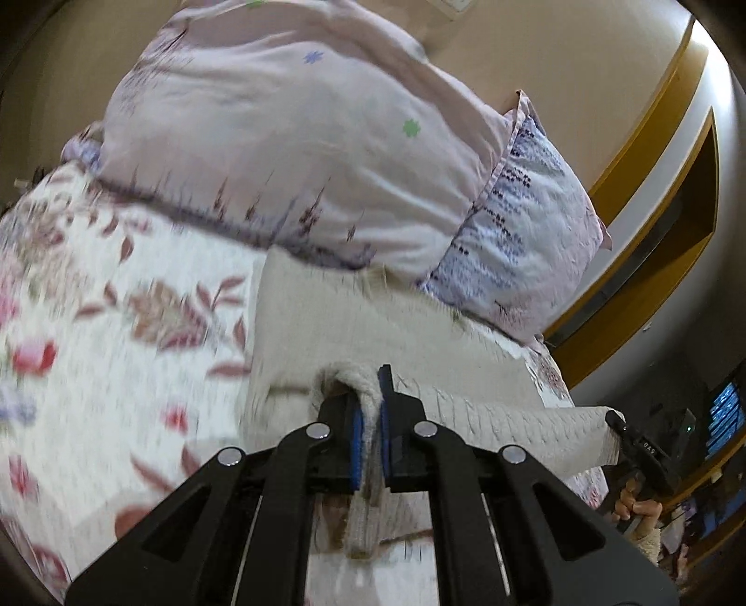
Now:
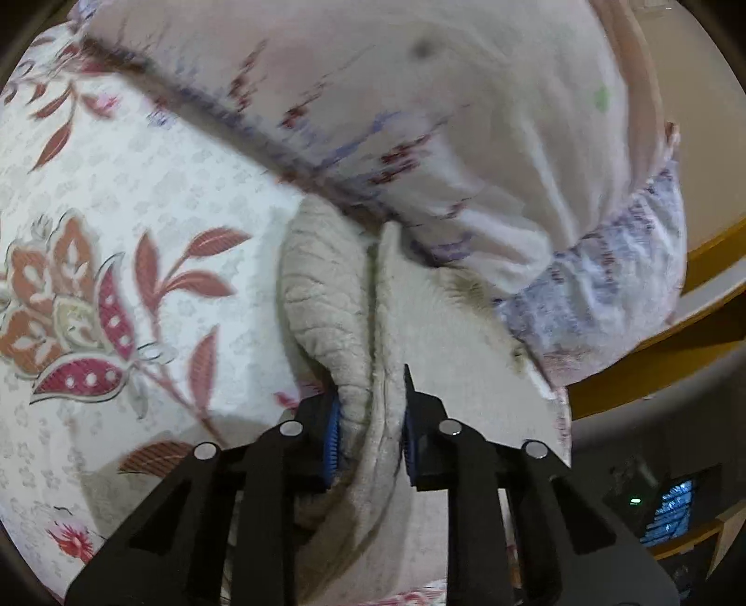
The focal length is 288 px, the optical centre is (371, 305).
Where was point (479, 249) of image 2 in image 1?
[377, 250]
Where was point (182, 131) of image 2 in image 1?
[194, 233]
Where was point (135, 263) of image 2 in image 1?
[197, 296]
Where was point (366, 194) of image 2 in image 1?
[301, 242]
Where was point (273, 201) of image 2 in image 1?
[253, 259]
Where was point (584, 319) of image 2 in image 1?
[505, 273]
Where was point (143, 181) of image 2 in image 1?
[186, 261]
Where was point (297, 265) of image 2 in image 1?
[274, 283]
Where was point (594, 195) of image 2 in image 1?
[445, 184]
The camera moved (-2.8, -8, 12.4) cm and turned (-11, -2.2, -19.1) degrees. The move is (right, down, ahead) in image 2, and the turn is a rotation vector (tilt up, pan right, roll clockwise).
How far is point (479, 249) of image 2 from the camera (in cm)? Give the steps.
In image 1: (377, 250)
Lens distortion: too large to triangulate
Depth ≈ 20.6 cm
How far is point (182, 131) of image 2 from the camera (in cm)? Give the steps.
In image 1: (194, 233)
Lens distortion: too large to triangulate
Depth ≈ 11.8 cm
